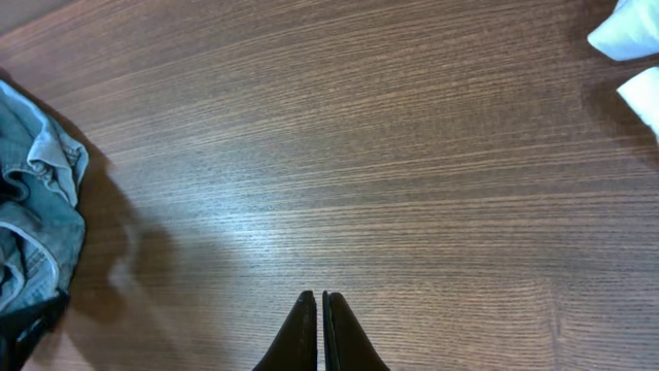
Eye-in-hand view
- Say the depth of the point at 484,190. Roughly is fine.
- Roughly 19 cm.
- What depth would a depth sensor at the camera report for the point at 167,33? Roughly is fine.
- Roughly 28 cm.
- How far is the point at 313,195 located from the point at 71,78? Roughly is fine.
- Roughly 27 cm.
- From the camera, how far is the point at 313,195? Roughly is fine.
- Roughly 22 cm.
